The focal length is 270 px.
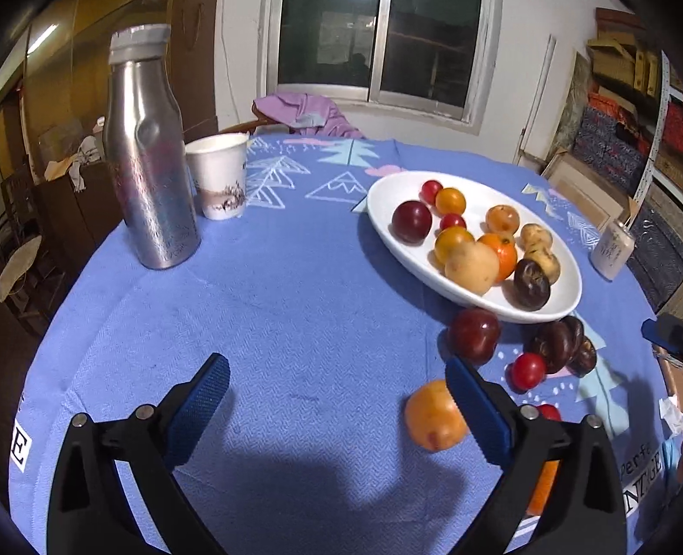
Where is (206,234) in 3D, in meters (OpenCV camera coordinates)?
(-0.140, -0.045, 0.252)

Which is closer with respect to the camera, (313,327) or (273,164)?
(313,327)

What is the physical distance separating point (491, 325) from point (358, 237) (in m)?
0.155

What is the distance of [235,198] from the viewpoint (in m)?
0.263

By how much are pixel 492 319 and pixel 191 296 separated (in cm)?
22.4

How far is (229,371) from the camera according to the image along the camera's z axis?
0.111 meters

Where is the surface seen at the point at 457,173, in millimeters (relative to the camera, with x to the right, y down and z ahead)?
(214, -191, 434)

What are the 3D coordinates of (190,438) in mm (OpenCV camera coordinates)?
(-51, 54, 67)

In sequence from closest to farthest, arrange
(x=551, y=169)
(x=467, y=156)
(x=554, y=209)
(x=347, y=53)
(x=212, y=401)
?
1. (x=212, y=401)
2. (x=554, y=209)
3. (x=467, y=156)
4. (x=347, y=53)
5. (x=551, y=169)

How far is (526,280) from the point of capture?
18.9cm

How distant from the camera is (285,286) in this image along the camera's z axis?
210mm

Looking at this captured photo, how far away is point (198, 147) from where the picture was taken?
24.1 centimetres

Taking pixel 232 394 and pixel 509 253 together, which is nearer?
pixel 232 394

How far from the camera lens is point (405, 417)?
0.133 metres

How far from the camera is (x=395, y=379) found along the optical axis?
160 millimetres

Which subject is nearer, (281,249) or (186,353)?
(186,353)

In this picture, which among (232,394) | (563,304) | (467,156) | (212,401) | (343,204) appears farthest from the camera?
(467,156)

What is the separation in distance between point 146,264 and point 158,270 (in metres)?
0.016

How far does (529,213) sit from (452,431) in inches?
12.79

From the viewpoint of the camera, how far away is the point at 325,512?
9.8 centimetres

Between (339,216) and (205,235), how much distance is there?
146mm

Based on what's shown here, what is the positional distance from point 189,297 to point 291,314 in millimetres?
86

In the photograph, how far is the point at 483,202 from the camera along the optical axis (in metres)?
0.330
